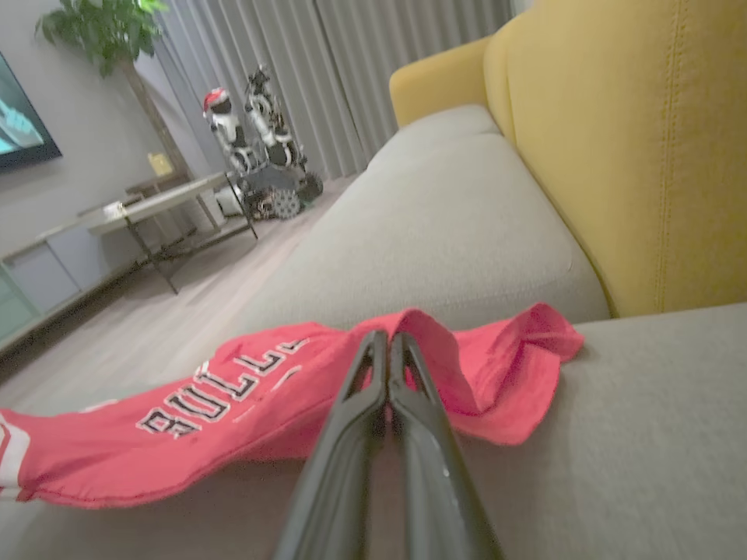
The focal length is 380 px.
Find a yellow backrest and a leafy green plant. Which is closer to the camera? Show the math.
Yellow backrest: pixel (690, 110), depth ≈ 31.0 cm
Leafy green plant: pixel (109, 28), depth ≈ 254.0 cm
Compare the depths: 31.0 < 254.0
Closer to the camera: yellow backrest
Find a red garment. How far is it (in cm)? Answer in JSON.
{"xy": [116, 456], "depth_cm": 24.9}
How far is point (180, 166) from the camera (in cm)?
296.6
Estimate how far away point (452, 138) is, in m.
1.419
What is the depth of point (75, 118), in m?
2.534
